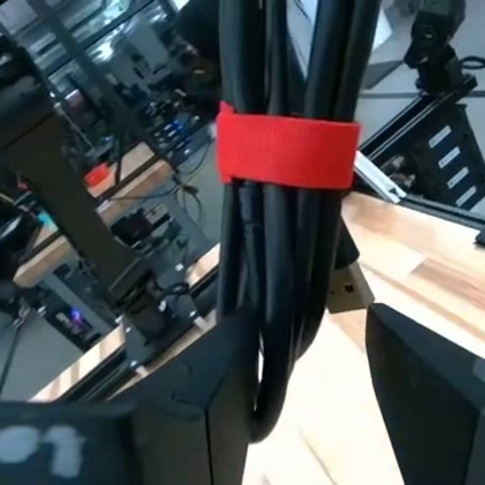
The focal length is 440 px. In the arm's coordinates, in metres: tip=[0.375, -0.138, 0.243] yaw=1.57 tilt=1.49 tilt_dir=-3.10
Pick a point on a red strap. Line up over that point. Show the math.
Red strap: pixel (288, 146)
Going straight down, the gripper lands at: (318, 323)
Offset right in the picture ≈ 0.018 m (measured parallel to the ground, though from here the point appears left of the landing spot)
Offset up in the picture ≈ -0.006 m (measured parallel to the ground, though from here the point appears above the landing spot)
Picture right, in the arm's axes = (cos(yaw), sin(yaw)) = (cos(1.57), sin(1.57)) = (0.001, 1.000)
Picture up, in the arm's axes = (-sin(yaw), cos(yaw)) = (-1.000, 0.001)
Move = offset right · picture right + offset up · picture up = 0.018 · (0.001, 1.000) + (-0.006) · (-1.000, 0.001) = (0.006, 0.018) m
Goal = tip + move = (0.375, -0.138) + (0.006, 0.018) = (0.381, -0.120) m
Length of the move = √(0.006² + 0.018²) = 0.019 m
Lined up before the move (within 0.02 m)? 0.019 < 0.02, so yes
